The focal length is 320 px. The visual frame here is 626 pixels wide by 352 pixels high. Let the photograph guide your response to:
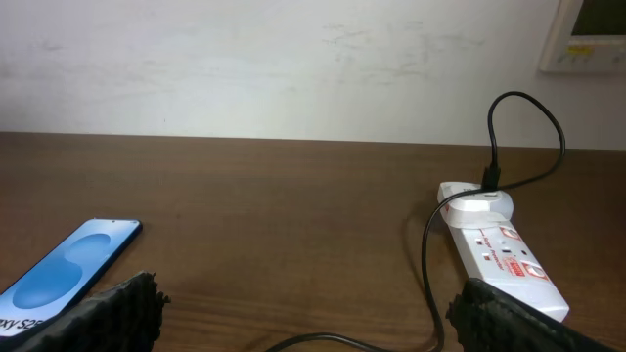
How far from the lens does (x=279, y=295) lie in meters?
0.302

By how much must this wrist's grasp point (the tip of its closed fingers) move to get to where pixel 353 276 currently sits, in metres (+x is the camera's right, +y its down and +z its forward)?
(0.044, 0.068, 0.228)

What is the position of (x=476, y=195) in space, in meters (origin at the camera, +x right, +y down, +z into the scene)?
(0.185, 0.022, 0.350)

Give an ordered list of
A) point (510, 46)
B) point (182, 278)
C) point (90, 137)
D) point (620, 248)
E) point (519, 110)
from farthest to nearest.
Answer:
point (90, 137)
point (519, 110)
point (510, 46)
point (620, 248)
point (182, 278)

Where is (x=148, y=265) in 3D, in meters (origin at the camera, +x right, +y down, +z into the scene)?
(-0.173, 0.097, 0.336)

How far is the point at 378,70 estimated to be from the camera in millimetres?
560

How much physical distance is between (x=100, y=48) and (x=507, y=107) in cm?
75.5

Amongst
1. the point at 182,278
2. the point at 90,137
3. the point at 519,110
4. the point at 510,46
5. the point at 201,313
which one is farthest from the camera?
the point at 90,137

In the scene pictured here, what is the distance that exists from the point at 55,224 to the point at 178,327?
0.256 m

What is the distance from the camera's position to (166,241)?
0.371 metres

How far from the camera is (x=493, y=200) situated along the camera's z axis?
0.339 m

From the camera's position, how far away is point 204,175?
0.511m

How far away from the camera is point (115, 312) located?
0.074 m

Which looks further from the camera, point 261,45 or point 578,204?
point 261,45

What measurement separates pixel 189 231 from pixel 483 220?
0.339 meters

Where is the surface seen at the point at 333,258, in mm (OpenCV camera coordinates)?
(25, 91, 345)

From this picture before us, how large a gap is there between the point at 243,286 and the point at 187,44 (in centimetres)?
45.6

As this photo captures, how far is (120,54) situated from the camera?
586 mm

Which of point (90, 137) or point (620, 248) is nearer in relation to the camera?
point (620, 248)

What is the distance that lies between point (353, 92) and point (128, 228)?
0.420m

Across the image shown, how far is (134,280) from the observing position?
85 mm

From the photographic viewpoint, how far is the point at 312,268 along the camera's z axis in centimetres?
33.2

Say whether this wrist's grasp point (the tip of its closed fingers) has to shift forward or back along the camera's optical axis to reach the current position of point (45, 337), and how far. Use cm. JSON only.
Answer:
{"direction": "back", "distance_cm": 3.7}

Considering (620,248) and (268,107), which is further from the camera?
(268,107)

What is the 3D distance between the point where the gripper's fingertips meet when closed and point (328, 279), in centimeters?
23.7

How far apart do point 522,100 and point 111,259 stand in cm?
67.2

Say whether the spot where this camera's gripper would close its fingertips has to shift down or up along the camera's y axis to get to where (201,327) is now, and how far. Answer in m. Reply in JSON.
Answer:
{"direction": "down", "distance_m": 0.097}
